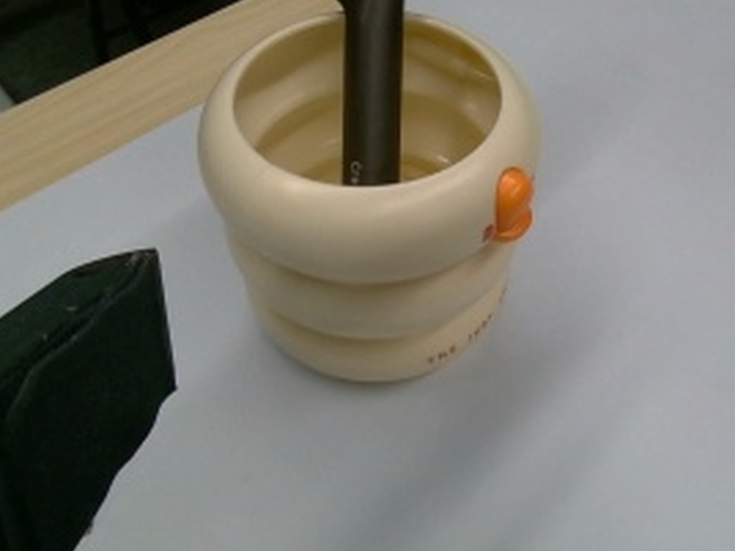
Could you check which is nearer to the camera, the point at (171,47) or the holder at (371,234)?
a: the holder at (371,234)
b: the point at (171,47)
a
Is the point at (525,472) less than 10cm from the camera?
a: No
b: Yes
a
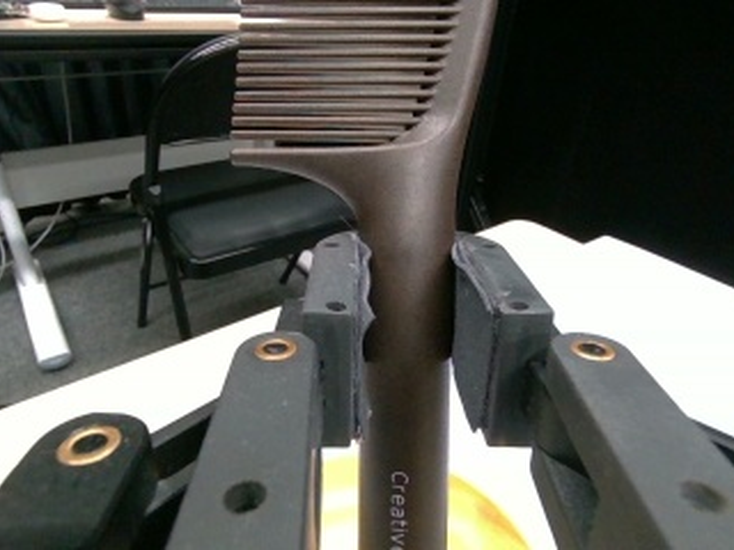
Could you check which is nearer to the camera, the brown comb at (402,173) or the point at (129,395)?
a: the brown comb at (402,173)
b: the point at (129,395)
a
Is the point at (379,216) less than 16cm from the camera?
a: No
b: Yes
b
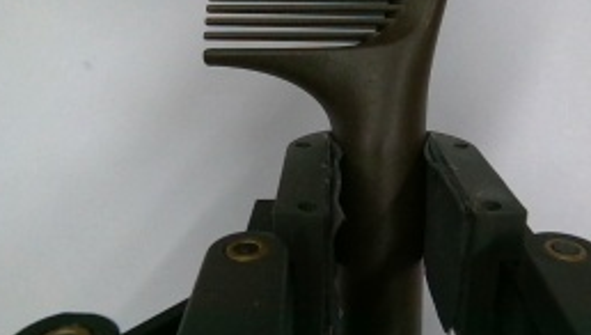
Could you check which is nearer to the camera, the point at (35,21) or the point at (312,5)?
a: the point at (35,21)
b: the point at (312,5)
b
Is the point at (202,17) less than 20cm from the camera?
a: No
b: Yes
b
